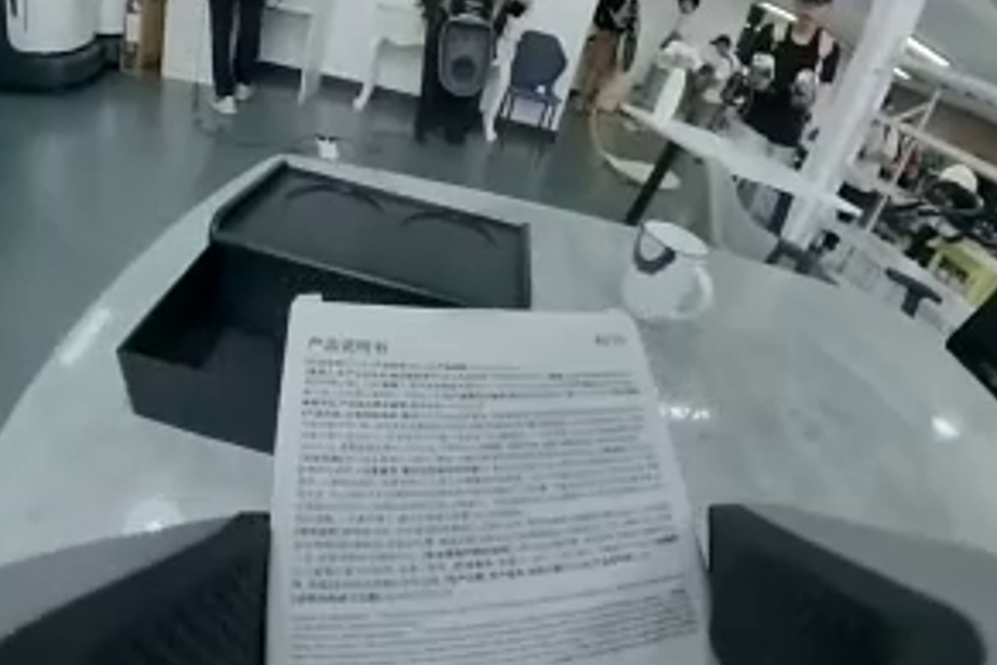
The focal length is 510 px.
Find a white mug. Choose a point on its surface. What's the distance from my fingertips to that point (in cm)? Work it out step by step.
Where the fingertips would meet: at (530, 501), depth: about 11.0 cm
White mug: at (666, 279), depth: about 52.9 cm
Forward = object depth - fingertip depth = 52.9 - 11.0 = 41.9 cm
Right of the fingertips: about 17.3 cm
Down from the fingertips: about -3.7 cm
Total distance = sqrt(forward^2 + right^2 + down^2) = sqrt(41.9^2 + 17.3^2 + (-3.7)^2) = 45.5 cm
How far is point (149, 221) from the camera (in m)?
1.736
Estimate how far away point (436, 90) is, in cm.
320.1
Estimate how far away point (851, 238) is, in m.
3.420
